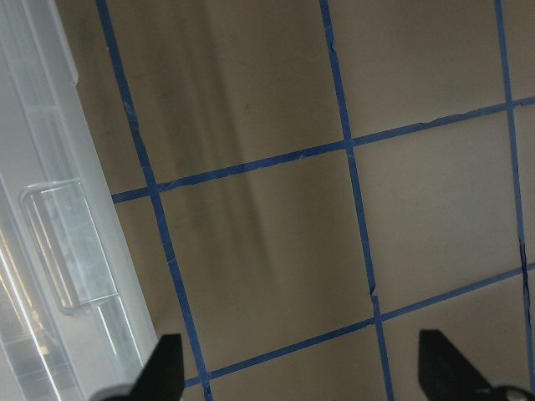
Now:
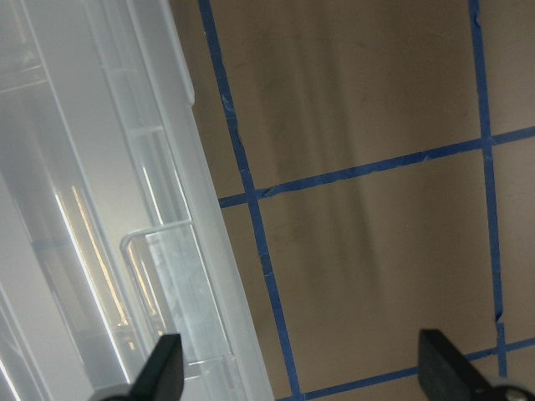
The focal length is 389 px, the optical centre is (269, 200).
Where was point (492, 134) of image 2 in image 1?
[352, 137]
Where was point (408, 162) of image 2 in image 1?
[287, 160]
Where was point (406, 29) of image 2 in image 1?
[278, 52]
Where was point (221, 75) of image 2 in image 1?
[123, 84]
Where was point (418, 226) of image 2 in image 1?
[299, 214]
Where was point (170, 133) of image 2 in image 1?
[60, 107]
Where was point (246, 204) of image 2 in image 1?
[148, 197]
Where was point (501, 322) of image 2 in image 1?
[374, 295]
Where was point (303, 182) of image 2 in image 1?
[199, 177]
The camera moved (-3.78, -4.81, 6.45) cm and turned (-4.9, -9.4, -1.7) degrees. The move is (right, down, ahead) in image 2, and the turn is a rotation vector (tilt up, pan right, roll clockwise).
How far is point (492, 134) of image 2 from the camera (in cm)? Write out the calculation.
Same point in image 1: (352, 137)
Lens distortion: small
Corrected for the turn = (352, 137) rotated by (4.9, 9.4, 1.7) degrees = (427, 102)
Parallax in x = 427 - 492 = -65 px
Pixels from centre = 427 - 269 = 158 px
Depth = (focal length * move right - pixels from centre * move ahead) / parallax = (389 * (-3.78) - 158 * 6.45) / (-65) = (-1470.42 - 1019.1) / (-65) = -2489.52 / (-65) = 38.3 cm
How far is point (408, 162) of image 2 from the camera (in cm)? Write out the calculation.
Same point in image 1: (287, 160)
Lens distortion: small
Corrected for the turn = (287, 160) rotated by (4.9, 9.4, 1.7) degrees = (354, 126)
Parallax in x = 354 - 408 = -54 px
Pixels from centre = 354 - 269 = 85 px
Depth = (focal length * move right - pixels from centre * move ahead) / parallax = (389 * (-3.78) - 85 * 6.45) / (-54) = (-1470.42 - 548.25) / (-54) = -2018.67 / (-54) = 37.4 cm
